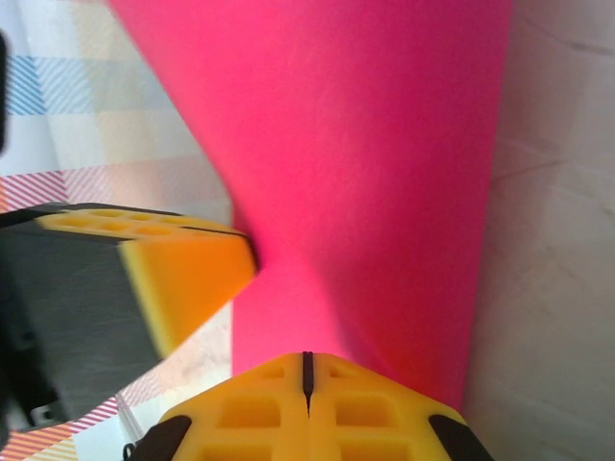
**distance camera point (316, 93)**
8.5 centimetres

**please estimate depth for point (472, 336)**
6.9 centimetres

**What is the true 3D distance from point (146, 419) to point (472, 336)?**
44.6 centimetres

